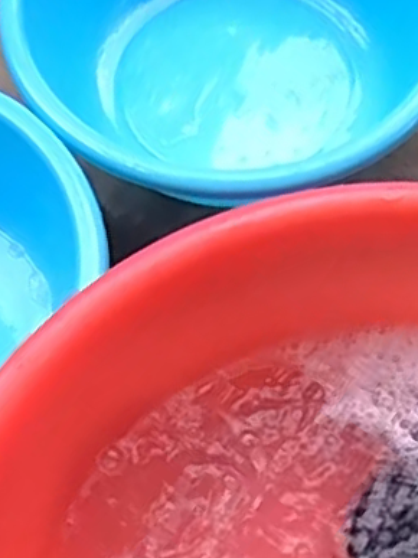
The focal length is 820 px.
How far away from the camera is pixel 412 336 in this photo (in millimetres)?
564

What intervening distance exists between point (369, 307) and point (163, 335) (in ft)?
0.50

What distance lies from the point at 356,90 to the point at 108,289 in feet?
1.18

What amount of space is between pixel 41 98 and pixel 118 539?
319mm

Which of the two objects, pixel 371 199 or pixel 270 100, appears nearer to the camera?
pixel 371 199

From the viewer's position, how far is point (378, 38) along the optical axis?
716 millimetres

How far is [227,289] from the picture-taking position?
516 mm

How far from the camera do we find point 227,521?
1.676 ft

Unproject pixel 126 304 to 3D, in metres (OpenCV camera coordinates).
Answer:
(-0.048, 0.016, 0.480)

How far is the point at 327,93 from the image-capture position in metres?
0.75

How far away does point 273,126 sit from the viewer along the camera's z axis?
741mm

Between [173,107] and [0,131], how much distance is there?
172 millimetres

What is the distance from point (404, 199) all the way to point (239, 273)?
10.8cm

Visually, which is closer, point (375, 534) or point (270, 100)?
point (375, 534)

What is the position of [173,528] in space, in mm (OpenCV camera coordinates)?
(-23, 162, 514)

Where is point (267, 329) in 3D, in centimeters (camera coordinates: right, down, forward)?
(4.1, 3.6, 56.8)

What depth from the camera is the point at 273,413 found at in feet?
1.78

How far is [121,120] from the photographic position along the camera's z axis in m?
0.72

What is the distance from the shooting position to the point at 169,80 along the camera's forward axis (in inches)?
29.34

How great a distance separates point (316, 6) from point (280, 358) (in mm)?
346
